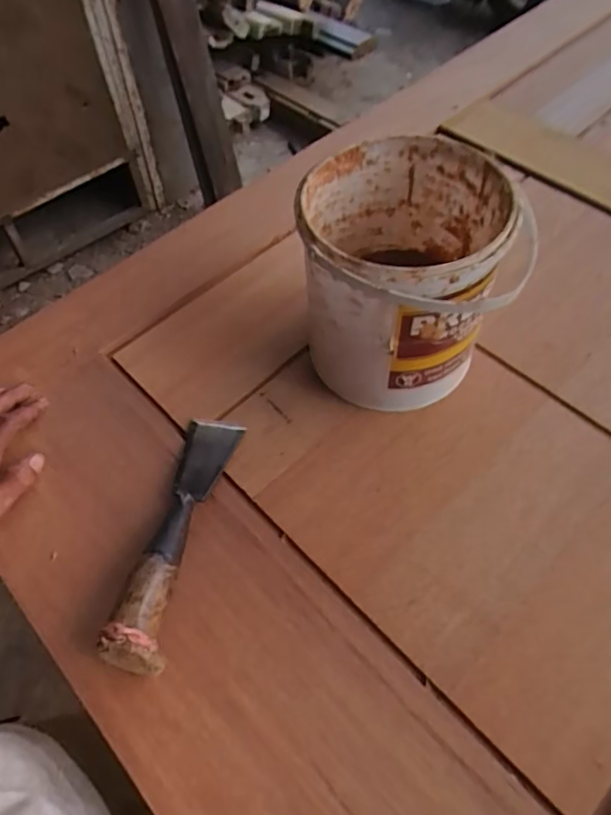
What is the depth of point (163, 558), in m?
0.481
